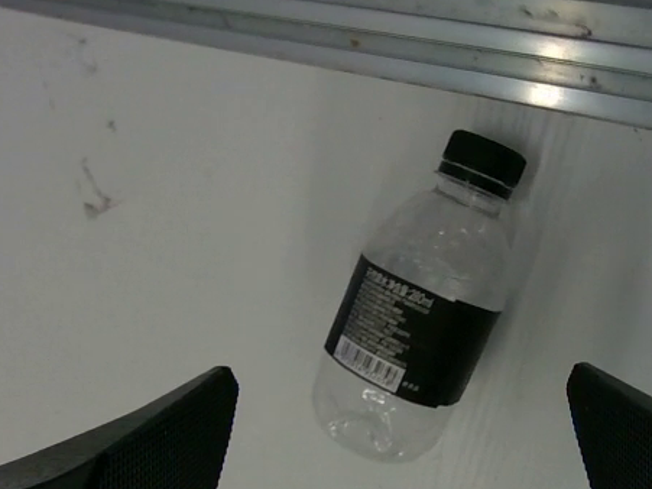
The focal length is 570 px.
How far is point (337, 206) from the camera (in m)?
0.270
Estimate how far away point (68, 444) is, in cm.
9.3
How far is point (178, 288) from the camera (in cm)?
32.2
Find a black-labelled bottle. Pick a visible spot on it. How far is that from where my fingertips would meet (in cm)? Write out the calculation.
Where the fingertips would meet: pixel (402, 368), depth ≈ 14.9 cm
Black-labelled bottle: pixel (427, 291), depth ≈ 20.8 cm
Forward = object depth - fingertip depth = 20.8 - 14.9 = 5.9 cm
Right of the fingertips ≈ 0.8 cm
Down from the fingertips ≈ -2.1 cm
Straight-line distance = √(forward² + right² + down²) = √(5.9² + 0.8² + (-2.1)²) = 6.3 cm
